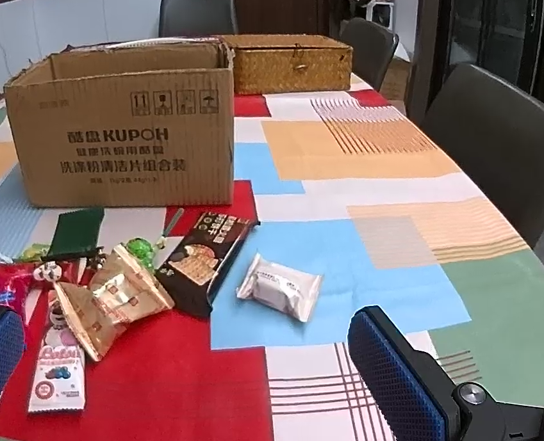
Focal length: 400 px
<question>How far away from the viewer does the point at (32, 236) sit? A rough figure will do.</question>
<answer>35 centimetres.</answer>
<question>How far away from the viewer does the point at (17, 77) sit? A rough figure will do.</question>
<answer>33 centimetres.</answer>
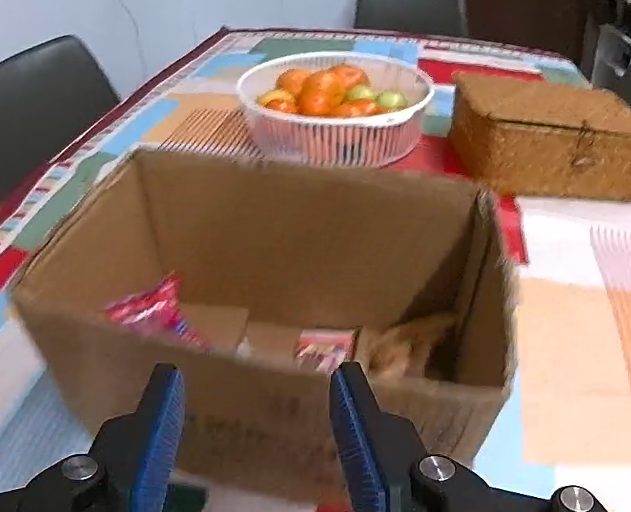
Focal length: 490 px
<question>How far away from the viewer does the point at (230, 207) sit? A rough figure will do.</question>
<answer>31 centimetres.</answer>
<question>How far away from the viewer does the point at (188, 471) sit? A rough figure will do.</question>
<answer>27 centimetres.</answer>
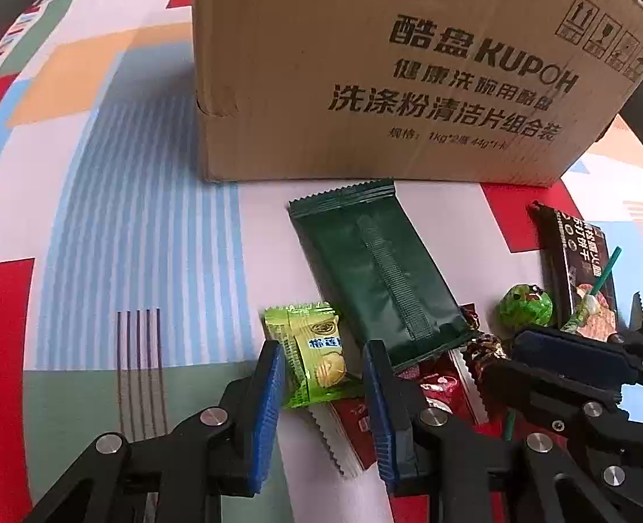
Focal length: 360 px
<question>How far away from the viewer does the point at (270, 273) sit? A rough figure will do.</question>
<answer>15 centimetres.</answer>
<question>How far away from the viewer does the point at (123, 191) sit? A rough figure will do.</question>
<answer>15 centimetres.</answer>
